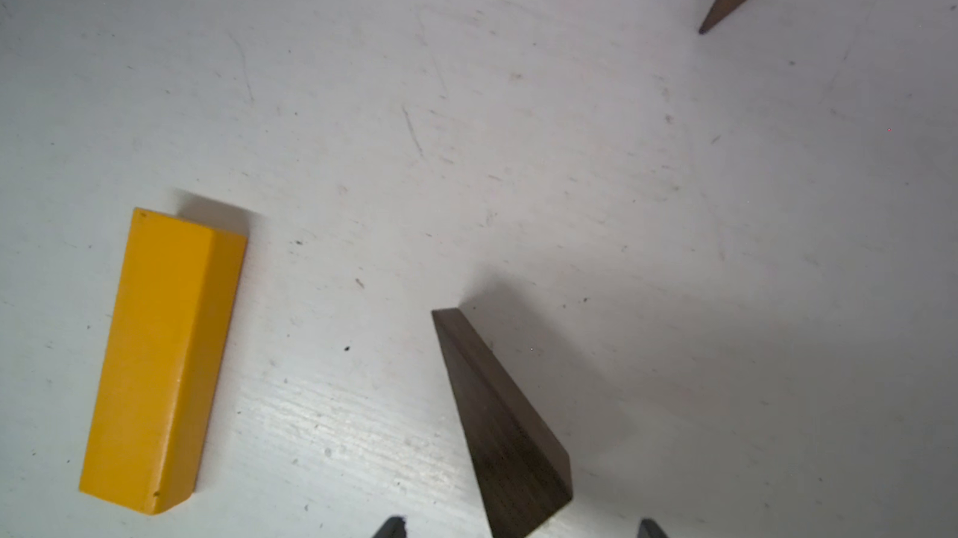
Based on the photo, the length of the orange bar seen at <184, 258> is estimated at 8.9 cm.
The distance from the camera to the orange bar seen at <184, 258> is 12.7 cm.
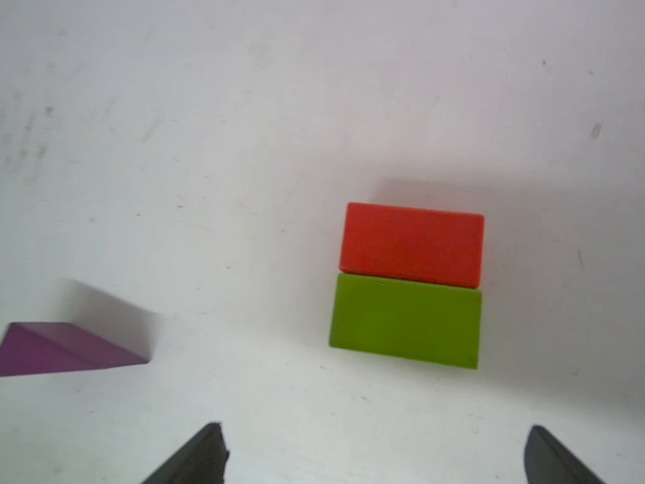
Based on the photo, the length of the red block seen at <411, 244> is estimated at 5.8 cm.
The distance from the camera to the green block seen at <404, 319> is 13.7 cm.
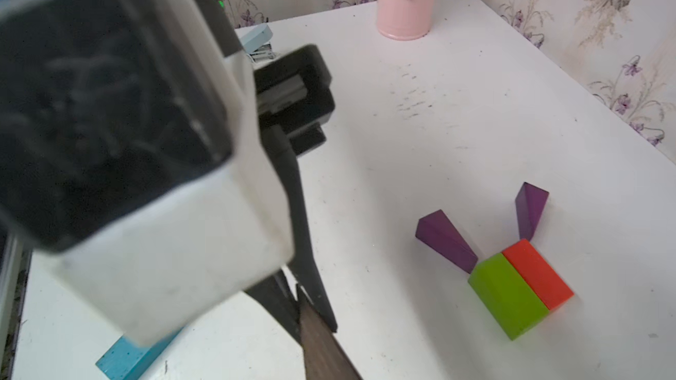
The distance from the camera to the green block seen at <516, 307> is 28.5 cm.
